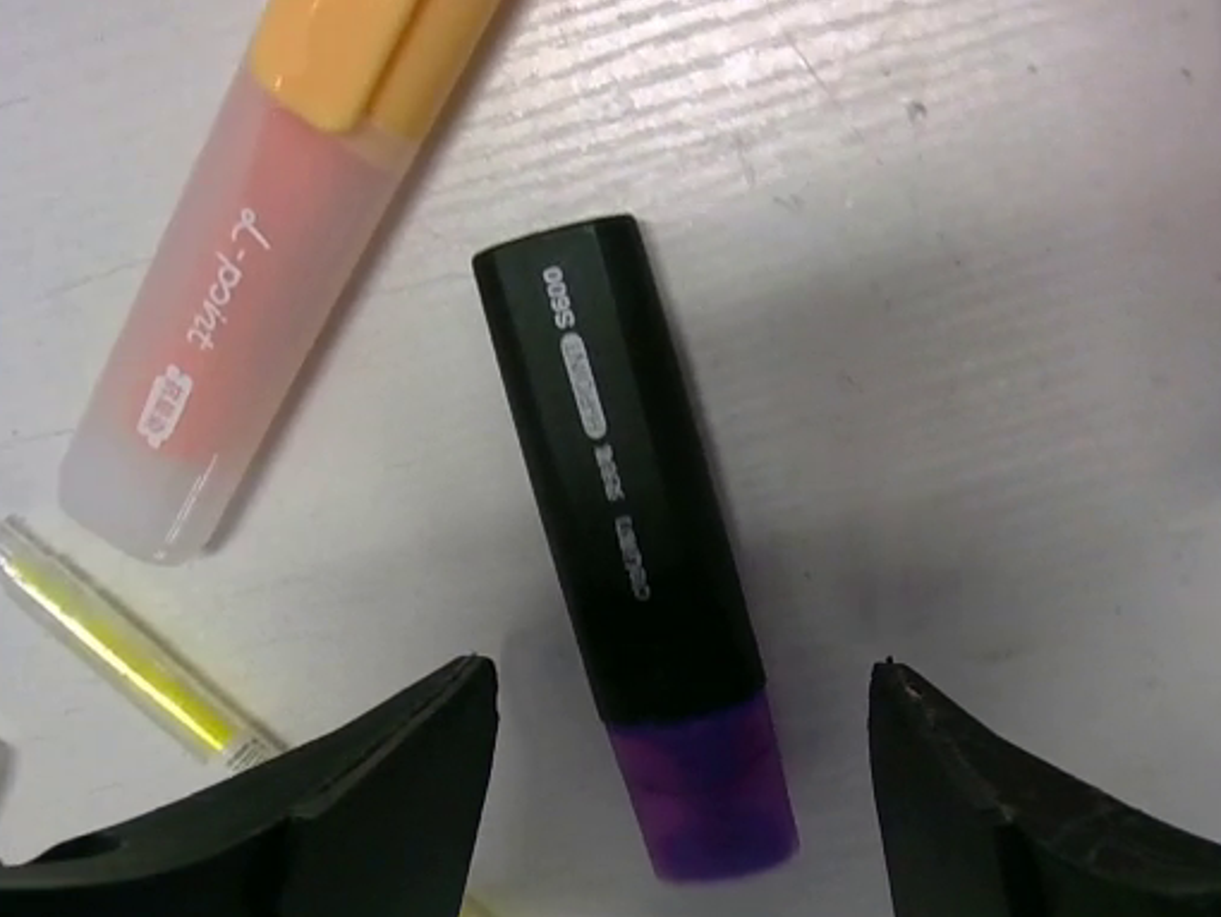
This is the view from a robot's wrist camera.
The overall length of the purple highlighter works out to 10 centimetres.
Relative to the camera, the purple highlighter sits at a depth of 13 centimetres.
